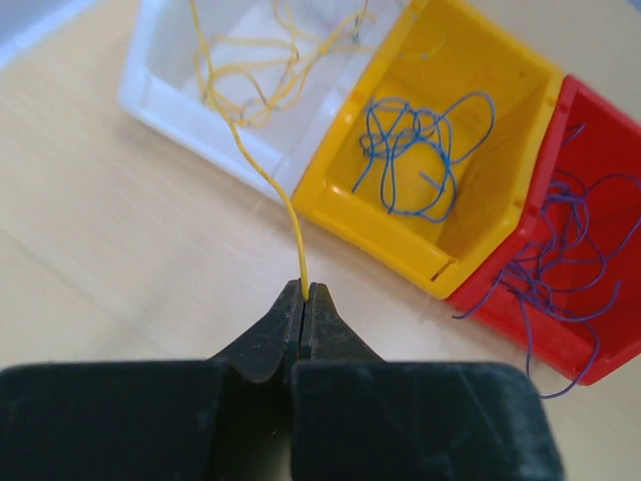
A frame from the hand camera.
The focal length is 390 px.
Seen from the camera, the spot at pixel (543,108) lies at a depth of 258 millimeters.
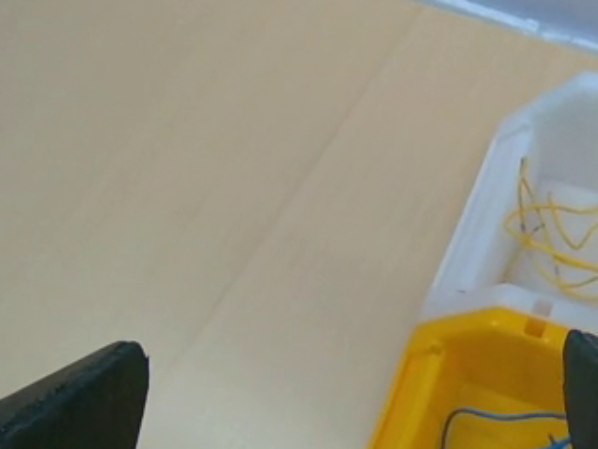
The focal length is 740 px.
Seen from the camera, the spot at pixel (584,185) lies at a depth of 368 millimeters.
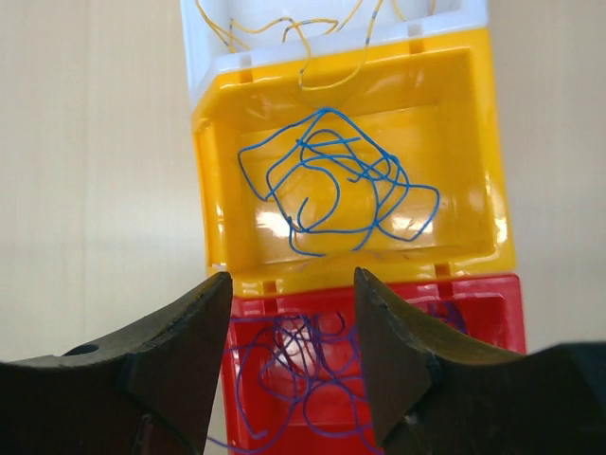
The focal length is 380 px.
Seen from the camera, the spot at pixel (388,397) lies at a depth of 89 millimeters.
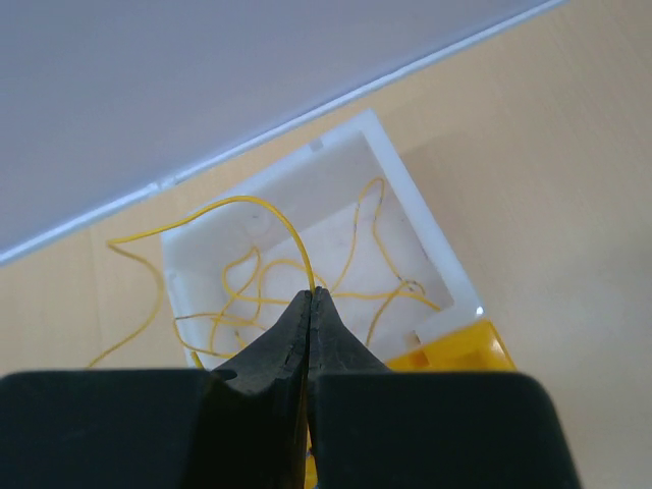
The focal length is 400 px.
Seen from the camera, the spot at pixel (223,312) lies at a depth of 287 millimeters.
